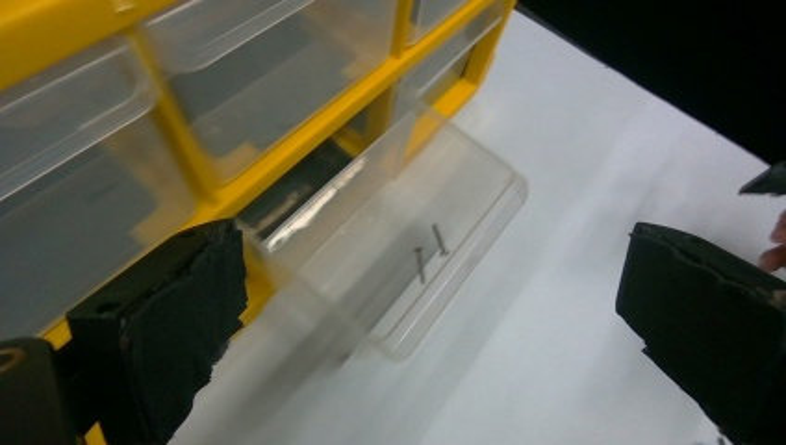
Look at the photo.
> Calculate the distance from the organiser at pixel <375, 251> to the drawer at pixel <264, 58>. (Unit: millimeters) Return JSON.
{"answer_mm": 175}
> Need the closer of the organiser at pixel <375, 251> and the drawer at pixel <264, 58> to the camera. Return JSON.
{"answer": "drawer"}
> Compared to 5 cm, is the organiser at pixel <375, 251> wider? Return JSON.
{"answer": true}
